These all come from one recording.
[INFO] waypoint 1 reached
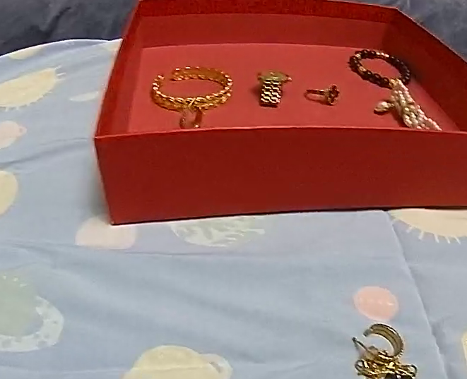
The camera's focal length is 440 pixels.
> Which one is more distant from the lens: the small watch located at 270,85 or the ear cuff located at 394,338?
The small watch
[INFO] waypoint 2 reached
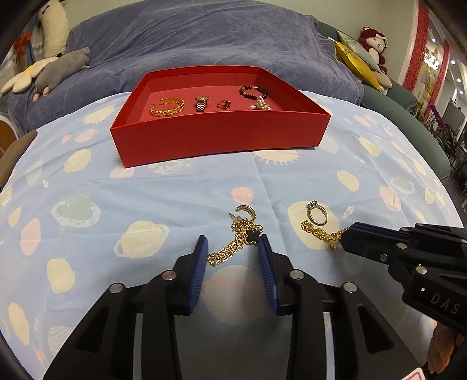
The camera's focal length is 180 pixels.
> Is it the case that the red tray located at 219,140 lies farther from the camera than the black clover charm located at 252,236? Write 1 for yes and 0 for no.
1
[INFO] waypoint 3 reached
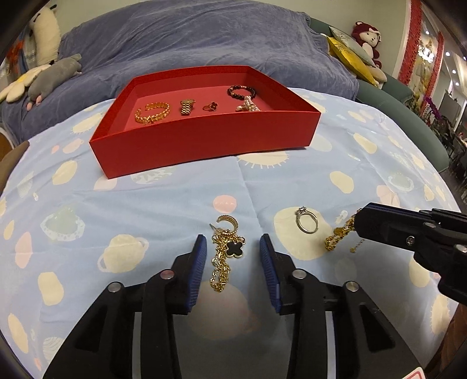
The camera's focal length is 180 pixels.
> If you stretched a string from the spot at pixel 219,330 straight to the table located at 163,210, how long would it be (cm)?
Roughly 10.0 centimetres
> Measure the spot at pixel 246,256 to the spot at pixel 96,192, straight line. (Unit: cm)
Roughly 15.5 centimetres
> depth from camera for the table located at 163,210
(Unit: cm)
Roughly 13.9 centimetres
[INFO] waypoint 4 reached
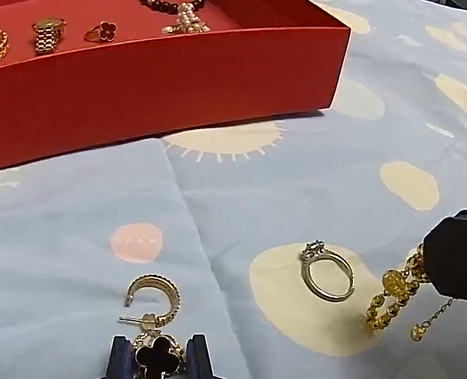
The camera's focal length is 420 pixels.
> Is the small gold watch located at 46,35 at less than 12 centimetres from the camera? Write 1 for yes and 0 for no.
0
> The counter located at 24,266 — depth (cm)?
Roughly 13.5 centimetres
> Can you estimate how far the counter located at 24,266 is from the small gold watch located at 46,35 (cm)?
Roughly 17.7 centimetres
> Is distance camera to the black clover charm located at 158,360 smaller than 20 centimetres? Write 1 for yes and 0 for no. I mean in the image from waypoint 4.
1
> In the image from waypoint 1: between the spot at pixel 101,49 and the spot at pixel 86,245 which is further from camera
The spot at pixel 101,49
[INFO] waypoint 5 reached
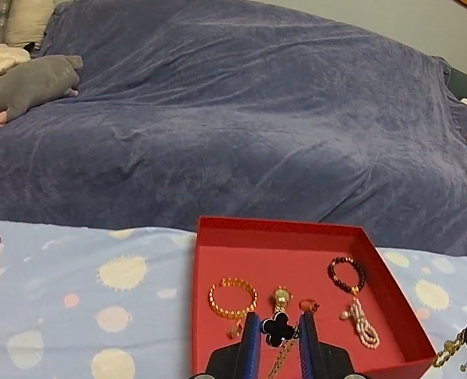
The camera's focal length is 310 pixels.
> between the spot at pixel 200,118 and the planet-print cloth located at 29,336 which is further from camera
The spot at pixel 200,118
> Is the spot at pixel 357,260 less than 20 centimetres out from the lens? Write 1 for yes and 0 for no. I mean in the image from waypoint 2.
1
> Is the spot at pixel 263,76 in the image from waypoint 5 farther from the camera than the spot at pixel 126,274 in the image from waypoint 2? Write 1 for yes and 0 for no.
1
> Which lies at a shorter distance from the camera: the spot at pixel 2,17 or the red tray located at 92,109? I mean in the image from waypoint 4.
The red tray located at 92,109
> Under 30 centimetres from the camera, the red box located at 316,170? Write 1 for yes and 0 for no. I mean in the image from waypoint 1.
1
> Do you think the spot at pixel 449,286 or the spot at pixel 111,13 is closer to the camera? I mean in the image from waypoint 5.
The spot at pixel 449,286
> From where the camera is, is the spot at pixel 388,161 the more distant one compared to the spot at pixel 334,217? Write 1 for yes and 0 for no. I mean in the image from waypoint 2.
1
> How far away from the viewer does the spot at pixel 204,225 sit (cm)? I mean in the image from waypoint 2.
Roughly 13.5 centimetres
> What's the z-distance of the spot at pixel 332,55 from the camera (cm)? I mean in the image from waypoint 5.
Roughly 123.7 centimetres
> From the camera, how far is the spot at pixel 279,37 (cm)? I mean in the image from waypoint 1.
Roughly 39.2 centimetres
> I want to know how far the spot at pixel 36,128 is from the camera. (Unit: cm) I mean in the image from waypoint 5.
Roughly 82.8 centimetres
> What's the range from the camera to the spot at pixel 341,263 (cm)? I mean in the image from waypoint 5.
Roughly 42.4 centimetres
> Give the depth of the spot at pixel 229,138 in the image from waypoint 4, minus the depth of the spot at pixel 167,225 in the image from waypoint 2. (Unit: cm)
7.1 centimetres
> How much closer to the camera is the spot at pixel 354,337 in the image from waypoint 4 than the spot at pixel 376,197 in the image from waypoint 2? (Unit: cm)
4.3 centimetres
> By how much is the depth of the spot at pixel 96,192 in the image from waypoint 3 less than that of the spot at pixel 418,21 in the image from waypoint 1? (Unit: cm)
66.5 centimetres
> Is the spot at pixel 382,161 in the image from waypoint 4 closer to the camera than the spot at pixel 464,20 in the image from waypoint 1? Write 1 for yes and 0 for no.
1
